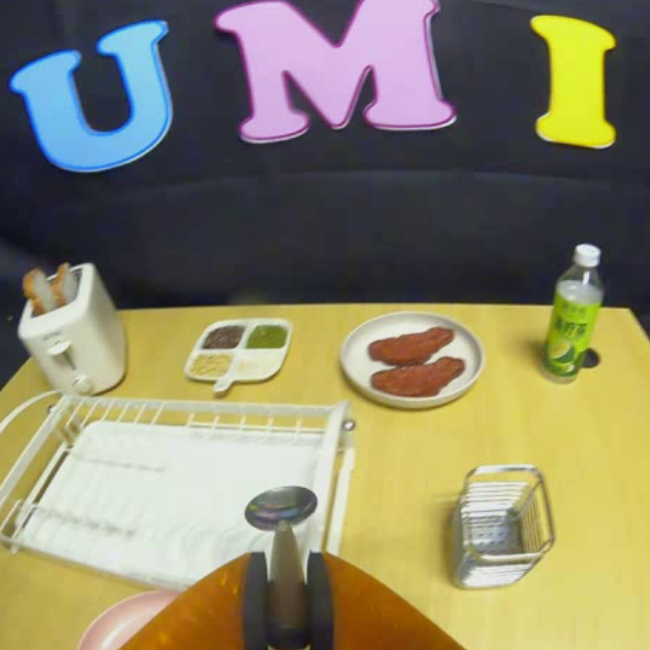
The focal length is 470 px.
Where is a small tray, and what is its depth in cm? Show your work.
Pixel: (239, 352)
Opposite edges: (189, 356), (285, 356)
Apparent size = 285 - 189 = 96 px
Real size ≈ 15.4 cm
Depth = focal length * real size / apparent size = 470 * 15.4 / 96 = 75.4 cm
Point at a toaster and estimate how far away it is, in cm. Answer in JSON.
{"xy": [74, 334], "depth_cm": 60.7}
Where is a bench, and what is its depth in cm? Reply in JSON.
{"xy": [622, 555], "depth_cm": 34.4}
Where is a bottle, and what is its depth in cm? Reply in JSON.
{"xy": [573, 313], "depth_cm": 49.5}
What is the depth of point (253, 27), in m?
0.54
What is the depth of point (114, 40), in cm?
54.9
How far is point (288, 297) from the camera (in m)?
0.90
